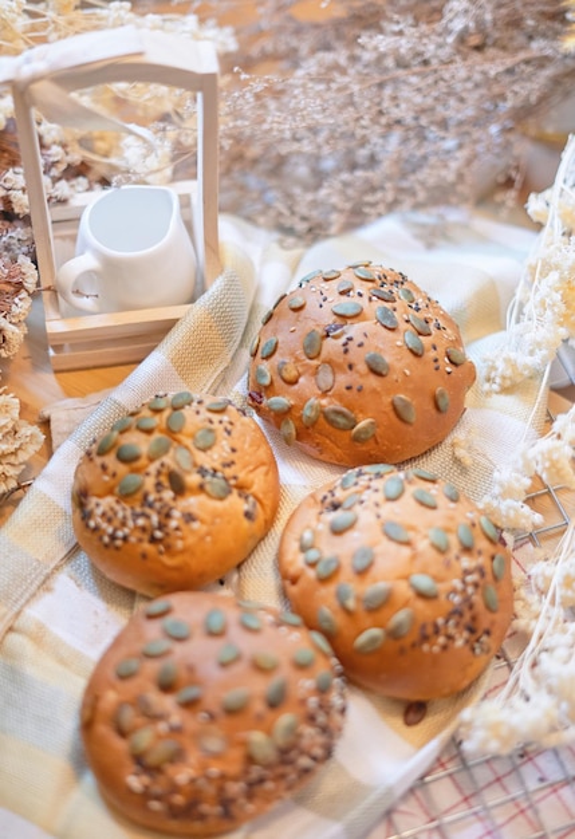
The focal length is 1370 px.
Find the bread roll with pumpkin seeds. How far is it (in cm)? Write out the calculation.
Position in the image: (208, 713)
Endpoints: (90, 764), (334, 660)
Apparent span = √((334 − 90)² + (764 − 660)²) = 265 px
Physical span ≈ 9.9 cm
Distance = focal length × physical span ÷ apparent span = 1370 × 9.9 ÷ 265 = 51.2 cm
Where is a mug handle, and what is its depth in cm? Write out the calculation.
Position in the image: (73, 278)
Endpoints: (75, 256), (79, 307)
Apparent span = √((79 − 75)² + (307 − 256)²) = 51 px
Physical span ≈ 2.3 cm
Distance = focal length × physical span ÷ apparent span = 1370 × 2.3 ÷ 51 = 61.8 cm
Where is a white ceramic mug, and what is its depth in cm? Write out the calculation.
Position in the image: (130, 253)
Endpoints: (70, 306), (180, 211)
Apparent span = √((180 − 70)² + (306 − 211)²) = 145 px
Physical span ≈ 6.8 cm
Distance = focal length × physical span ÷ apparent span = 1370 × 6.8 ÷ 145 = 64.2 cm
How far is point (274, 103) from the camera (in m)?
0.719
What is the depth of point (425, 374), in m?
0.599
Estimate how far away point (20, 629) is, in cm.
56.5
